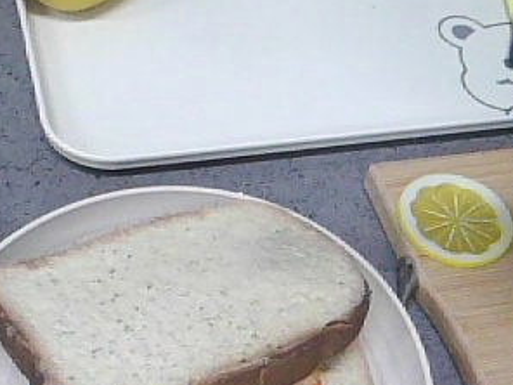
Q: Numbering the items starting from the image's right edge, which gets number 1, the sandwich or the lemon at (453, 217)?
A: the lemon
Q: If this photo were turned upside down, would the lemon show up to the right or left of the sandwich?
A: left
Q: Ranking the objects by how close they appear to the image's bottom edge, closest first, does the lemon rank above the sandwich?
A: no
